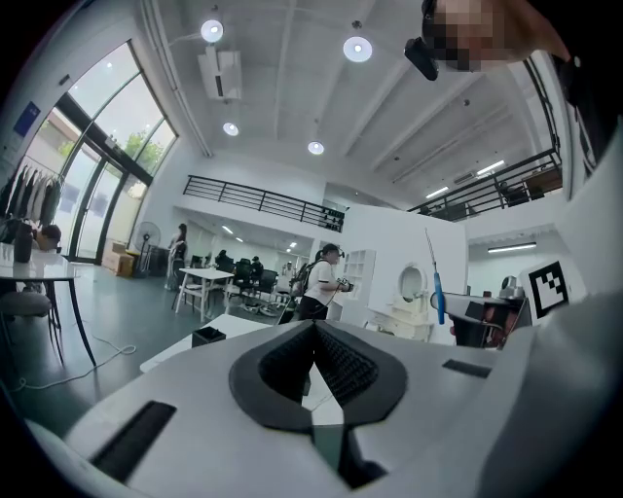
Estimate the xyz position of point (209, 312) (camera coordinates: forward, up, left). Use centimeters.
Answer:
(228.8, -123.1, 193.4)

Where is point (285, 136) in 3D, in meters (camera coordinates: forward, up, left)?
(4.888, 4.335, 1.062)

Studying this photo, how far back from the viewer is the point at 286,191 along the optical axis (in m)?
5.126

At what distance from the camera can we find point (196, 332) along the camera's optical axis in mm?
384

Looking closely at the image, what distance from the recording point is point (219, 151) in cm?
464.8

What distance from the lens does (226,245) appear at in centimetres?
783.3

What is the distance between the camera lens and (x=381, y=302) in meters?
2.579

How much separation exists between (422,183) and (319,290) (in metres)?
7.284

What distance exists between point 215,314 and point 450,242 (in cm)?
399.4

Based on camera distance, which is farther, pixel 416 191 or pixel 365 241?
pixel 416 191

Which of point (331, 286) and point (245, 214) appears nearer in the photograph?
point (331, 286)

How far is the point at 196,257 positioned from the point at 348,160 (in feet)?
26.587

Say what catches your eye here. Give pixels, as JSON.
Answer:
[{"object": "scissors", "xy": [436, 283]}, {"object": "black container", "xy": [208, 337]}]

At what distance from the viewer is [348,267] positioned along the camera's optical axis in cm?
368.3

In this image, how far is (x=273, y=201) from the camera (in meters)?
4.943

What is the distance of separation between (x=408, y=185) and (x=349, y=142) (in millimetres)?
3577

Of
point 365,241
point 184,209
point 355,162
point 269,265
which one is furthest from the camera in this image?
point 269,265

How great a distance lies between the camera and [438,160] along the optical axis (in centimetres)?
416.5
